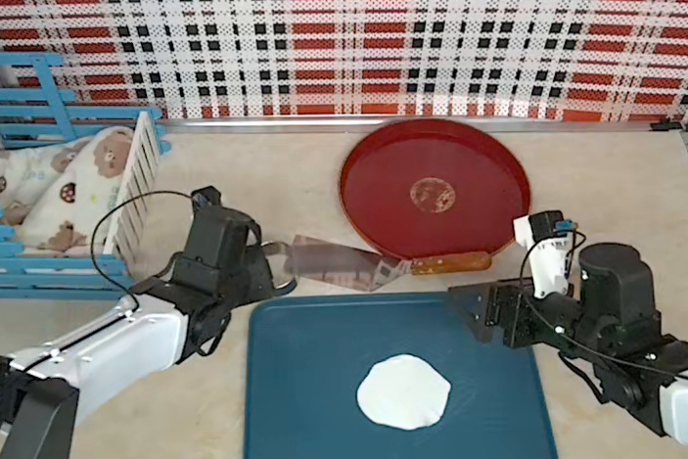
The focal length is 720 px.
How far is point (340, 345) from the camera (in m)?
0.966
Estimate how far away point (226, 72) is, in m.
1.228
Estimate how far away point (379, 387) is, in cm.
92.7
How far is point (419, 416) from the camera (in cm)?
90.5
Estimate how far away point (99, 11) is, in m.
1.120
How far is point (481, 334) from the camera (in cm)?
76.8
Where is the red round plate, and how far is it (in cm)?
(411, 190), 114.4 cm
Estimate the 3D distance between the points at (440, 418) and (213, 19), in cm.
68.7
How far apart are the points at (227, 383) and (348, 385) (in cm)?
15.8
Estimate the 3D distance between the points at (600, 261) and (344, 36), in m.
0.626
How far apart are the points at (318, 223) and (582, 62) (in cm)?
52.8
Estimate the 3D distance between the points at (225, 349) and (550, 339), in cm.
43.9
